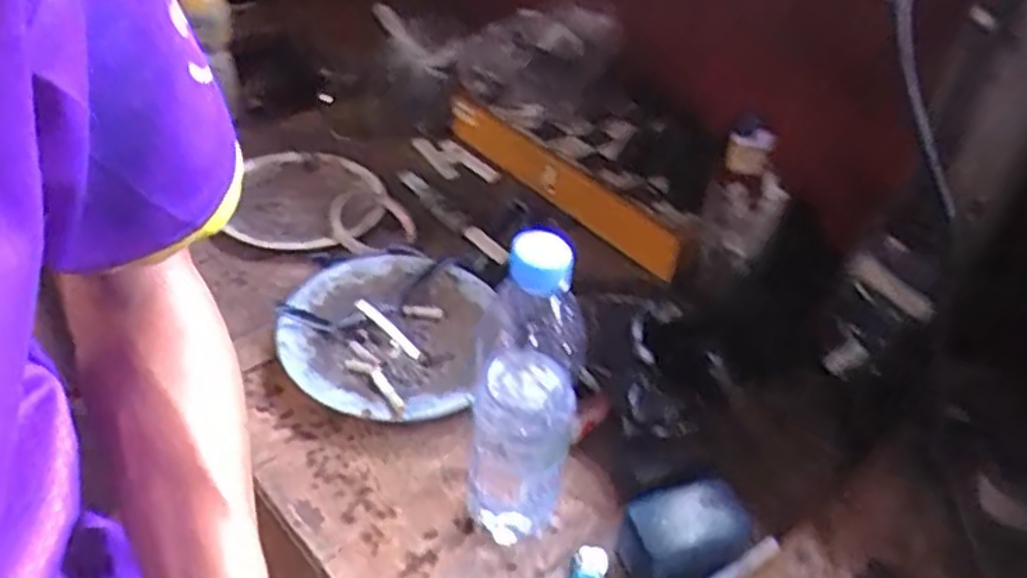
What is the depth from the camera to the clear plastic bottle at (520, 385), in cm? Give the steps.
Opposite edges: (538, 227), (514, 544)
Actual size across the view ≈ 20.3 cm
Size in pixels = √((538 - 514)² + (544 - 227)²) = 318 px
Focal length ≈ 830 px
Depth = focal length · actual size / size in pixels = 830 · 20.3 / 318 = 53.0 cm
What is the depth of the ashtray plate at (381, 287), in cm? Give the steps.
Opposite edges: (274, 337), (475, 337)
Actual size across the view ≈ 17.2 cm
Size in pixels = 475 - 274 = 201 px
Depth = focal length · actual size / size in pixels = 830 · 17.2 / 201 = 71.0 cm
